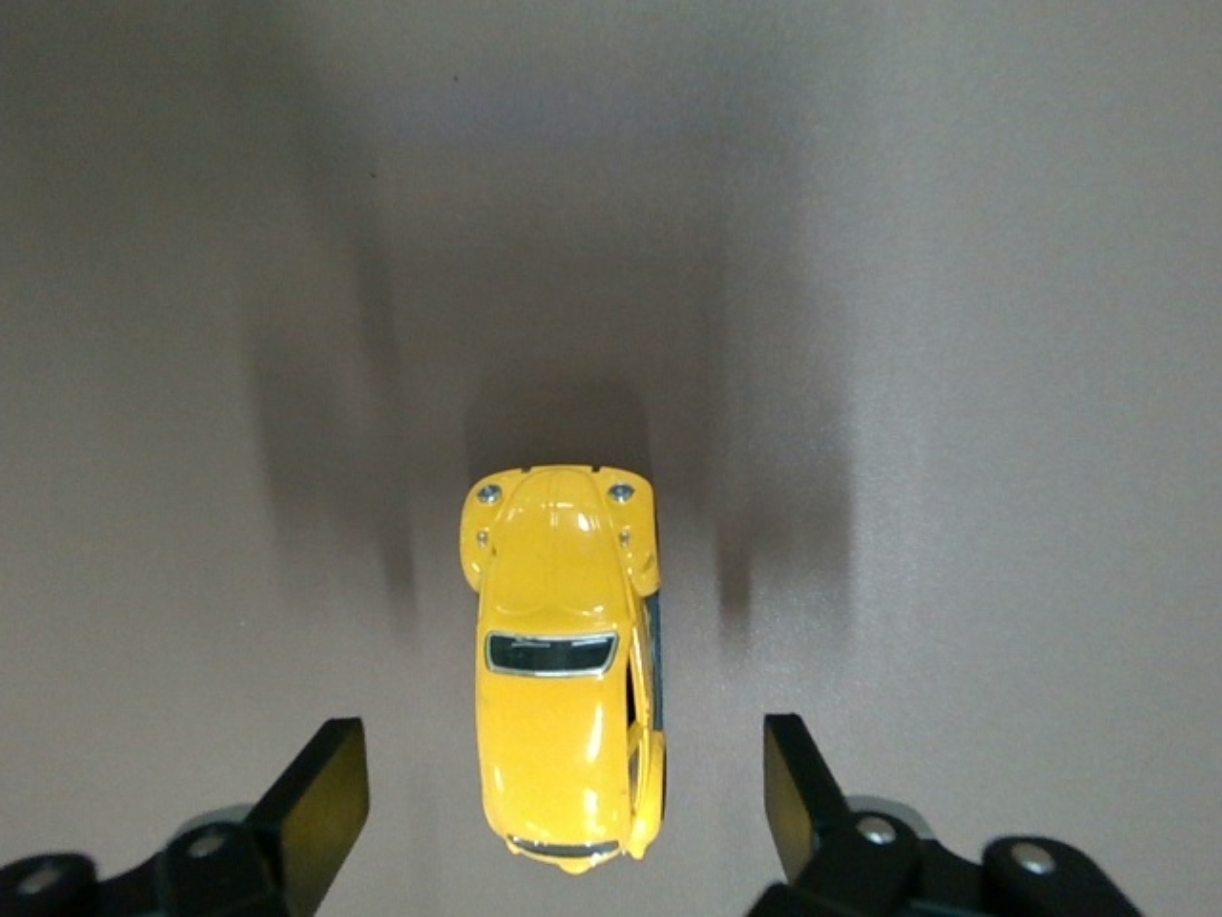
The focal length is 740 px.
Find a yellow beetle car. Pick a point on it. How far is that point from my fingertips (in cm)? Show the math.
Where the fingertips would meet: pixel (567, 730), depth ≈ 16.4 cm
Yellow beetle car: pixel (558, 539), depth ≈ 15.1 cm
Ahead = object depth − fingertip depth = 15.1 − 16.4 = -1.3 cm
Right of the fingertips ≈ -0.1 cm
Down from the fingertips ≈ -4.4 cm
Distance = √(ahead² + right² + down²) = √((-1.3)² + (-0.1)² + (-4.4)²) = 4.6 cm
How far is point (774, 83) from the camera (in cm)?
16.5
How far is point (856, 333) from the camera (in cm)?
17.2
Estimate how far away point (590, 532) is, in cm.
15.2
